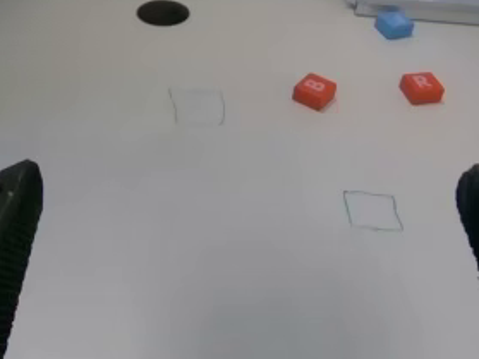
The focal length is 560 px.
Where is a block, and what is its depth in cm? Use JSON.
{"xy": [421, 88], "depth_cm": 51.6}
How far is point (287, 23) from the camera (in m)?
0.618
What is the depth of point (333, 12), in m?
0.638
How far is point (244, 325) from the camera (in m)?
0.352
